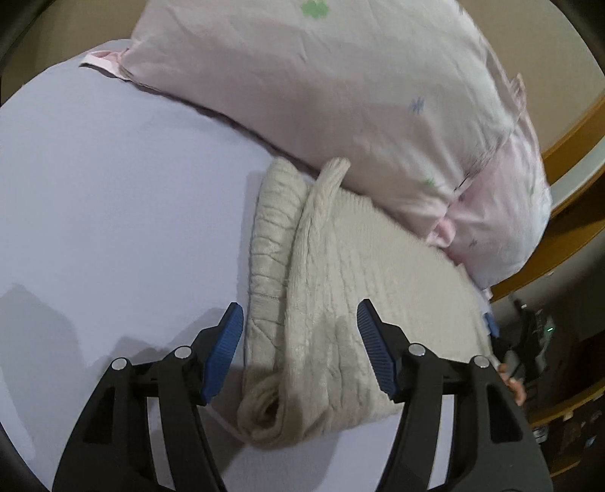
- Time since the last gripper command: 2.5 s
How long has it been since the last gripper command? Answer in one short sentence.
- It has been 2.5 s since the last gripper command.
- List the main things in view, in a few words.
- Pillow, folded cream cloth, pale bed surface, gripper fingers
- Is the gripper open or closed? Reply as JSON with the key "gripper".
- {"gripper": "open"}
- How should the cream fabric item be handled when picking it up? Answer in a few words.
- Pinch a fold and lift gently
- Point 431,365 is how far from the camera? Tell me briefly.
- About 62 millimeters from the camera.
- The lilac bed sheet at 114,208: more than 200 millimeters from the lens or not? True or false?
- False.
